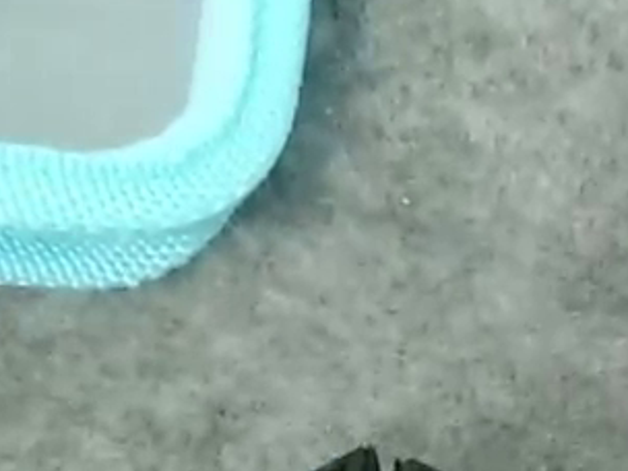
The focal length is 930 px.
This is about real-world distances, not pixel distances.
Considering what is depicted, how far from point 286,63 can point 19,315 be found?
2.05 inches

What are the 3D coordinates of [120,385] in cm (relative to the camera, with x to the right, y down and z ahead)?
(-2.7, 2.1, 13.7)

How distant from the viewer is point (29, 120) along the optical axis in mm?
143

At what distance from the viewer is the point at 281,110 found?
0.409 ft

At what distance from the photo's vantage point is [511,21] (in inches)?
5.73

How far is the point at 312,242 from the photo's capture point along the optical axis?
0.457ft

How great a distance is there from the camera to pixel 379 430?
0.13 m

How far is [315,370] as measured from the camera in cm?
13.6

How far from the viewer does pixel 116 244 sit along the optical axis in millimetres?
126

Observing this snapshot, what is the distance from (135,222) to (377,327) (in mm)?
38

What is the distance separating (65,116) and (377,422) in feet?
0.20

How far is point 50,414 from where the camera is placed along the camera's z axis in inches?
5.36

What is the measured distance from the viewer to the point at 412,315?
0.449 ft

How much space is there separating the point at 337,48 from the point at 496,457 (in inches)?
2.59

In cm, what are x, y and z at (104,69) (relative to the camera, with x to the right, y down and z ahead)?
(-3.0, -2.4, 14.5)

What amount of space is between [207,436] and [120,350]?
0.68 inches

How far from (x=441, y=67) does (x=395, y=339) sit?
4.2 centimetres

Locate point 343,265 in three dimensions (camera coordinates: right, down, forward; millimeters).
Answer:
(4, 4, 139)
